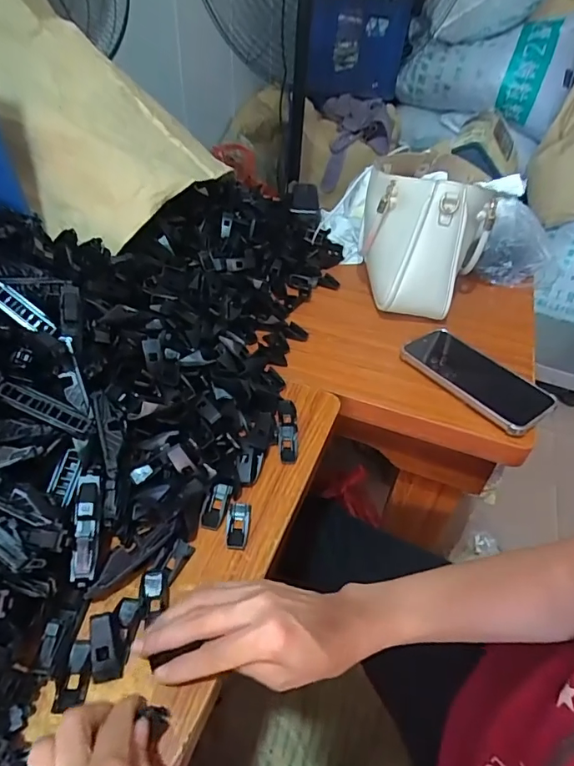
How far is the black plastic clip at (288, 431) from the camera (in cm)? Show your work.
Endpoints: (288, 399), (288, 463)
Real size ≈ 6.5 cm
Apparent size = 463 − 399 = 64 px
Focal length ≈ 470 px
Distance from the camera = focal length × real size / apparent size = 470 × 6.5 / 64 = 47.7 cm
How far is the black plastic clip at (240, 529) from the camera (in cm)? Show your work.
Endpoints: (240, 502), (234, 549)
Real size ≈ 4.0 cm
Apparent size = √((240 − 234)² + (549 − 502)²) = 47 px
Distance from the camera = focal length × real size / apparent size = 470 × 4.0 / 47 = 40.0 cm
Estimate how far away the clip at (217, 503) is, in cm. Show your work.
Endpoints: (224, 482), (208, 529)
Real size ≈ 4.3 cm
Apparent size = √((224 − 208)² + (529 − 482)²) = 50 px
Distance from the camera = focal length × real size / apparent size = 470 × 4.3 / 50 = 40.4 cm
